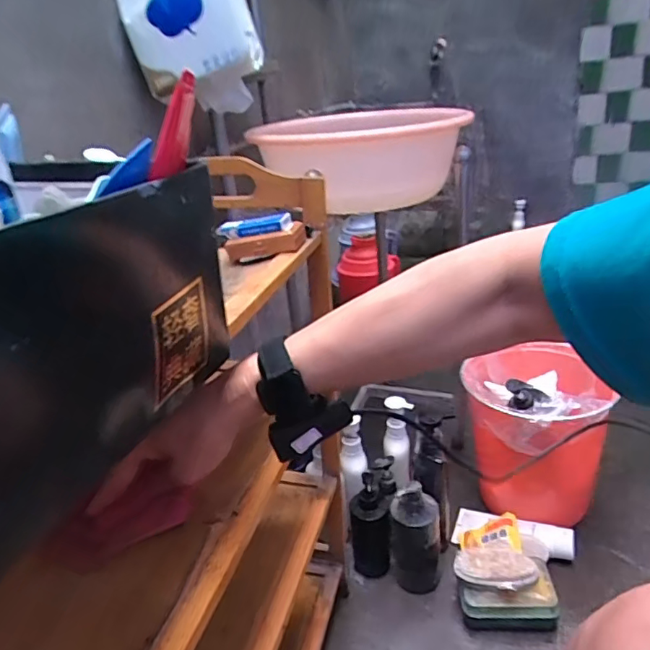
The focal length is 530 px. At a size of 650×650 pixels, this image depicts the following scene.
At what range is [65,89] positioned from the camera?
2.180 feet

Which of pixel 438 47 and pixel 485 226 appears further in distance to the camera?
pixel 485 226

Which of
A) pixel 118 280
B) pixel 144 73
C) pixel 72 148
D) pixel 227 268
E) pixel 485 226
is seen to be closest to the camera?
pixel 118 280

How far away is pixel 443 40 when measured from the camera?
5.486 feet

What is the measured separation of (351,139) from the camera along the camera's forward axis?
78.0cm

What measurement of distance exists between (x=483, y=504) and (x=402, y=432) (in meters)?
0.243

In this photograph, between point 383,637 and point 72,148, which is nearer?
point 72,148

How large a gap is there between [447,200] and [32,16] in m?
0.685

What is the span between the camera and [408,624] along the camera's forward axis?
0.826 meters

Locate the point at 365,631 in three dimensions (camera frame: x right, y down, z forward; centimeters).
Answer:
(6.2, 47.5, 82.0)

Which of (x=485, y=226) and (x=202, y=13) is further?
(x=485, y=226)

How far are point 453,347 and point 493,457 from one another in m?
0.743

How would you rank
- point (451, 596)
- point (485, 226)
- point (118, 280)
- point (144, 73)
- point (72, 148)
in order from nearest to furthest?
1. point (118, 280)
2. point (72, 148)
3. point (144, 73)
4. point (451, 596)
5. point (485, 226)

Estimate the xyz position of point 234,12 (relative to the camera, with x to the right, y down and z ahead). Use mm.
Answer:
(-124, -427, 723)

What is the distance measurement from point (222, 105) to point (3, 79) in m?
0.308

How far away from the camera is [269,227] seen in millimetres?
535

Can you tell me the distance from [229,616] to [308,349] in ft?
1.208

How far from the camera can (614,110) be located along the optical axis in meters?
1.945

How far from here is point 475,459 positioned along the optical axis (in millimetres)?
1110

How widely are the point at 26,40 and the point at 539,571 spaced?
3.239ft

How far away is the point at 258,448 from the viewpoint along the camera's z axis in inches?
20.50

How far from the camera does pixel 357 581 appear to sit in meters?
0.901

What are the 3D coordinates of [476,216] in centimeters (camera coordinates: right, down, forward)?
(65.0, -46.7, 227.2)
